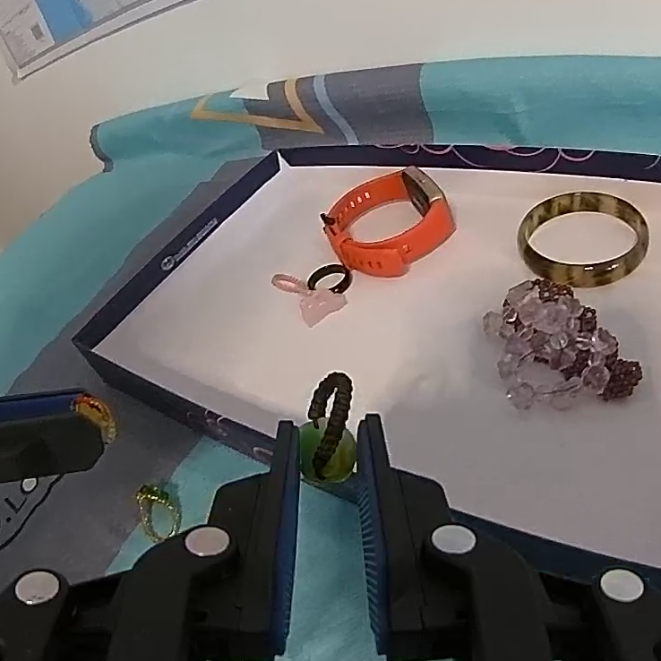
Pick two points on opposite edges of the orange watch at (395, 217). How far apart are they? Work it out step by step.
Real span ≈ 6.1 cm
Endpoints: (339, 260), (437, 186)
Span in the image = √((437 − 339)² + (260 − 186)²) = 123 px
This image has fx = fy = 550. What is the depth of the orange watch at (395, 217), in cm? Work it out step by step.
Depth = focal length × real span / span in the image = 550 × 6.1 / 123 = 27.3 cm
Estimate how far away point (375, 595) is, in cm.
7.3
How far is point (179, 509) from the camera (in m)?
0.20
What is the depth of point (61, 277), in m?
0.40
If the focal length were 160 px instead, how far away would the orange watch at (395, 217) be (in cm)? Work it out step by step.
Depth = focal length × real span / span in the image = 160 × 6.1 / 123 = 7.9 cm
